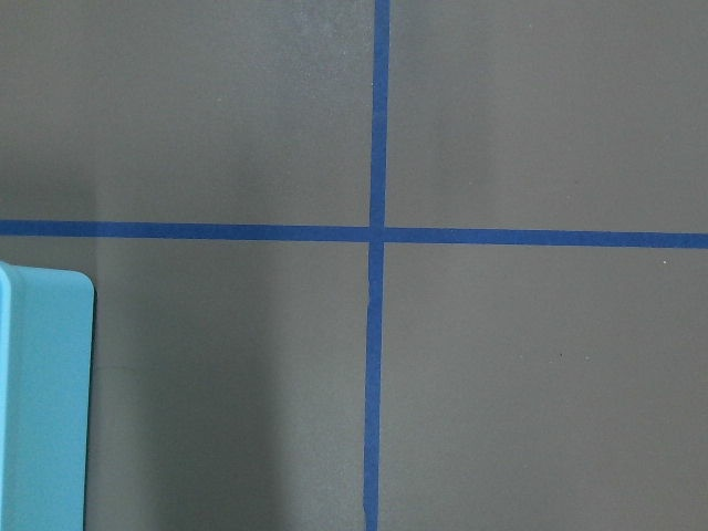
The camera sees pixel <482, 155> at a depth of 35.1 centimetres.
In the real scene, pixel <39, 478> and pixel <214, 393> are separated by 10.7 centimetres, point to point.
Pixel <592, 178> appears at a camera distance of 35.3 centimetres.
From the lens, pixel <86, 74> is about 34.2 centimetres away.
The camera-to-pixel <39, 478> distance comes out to 28.4 centimetres.
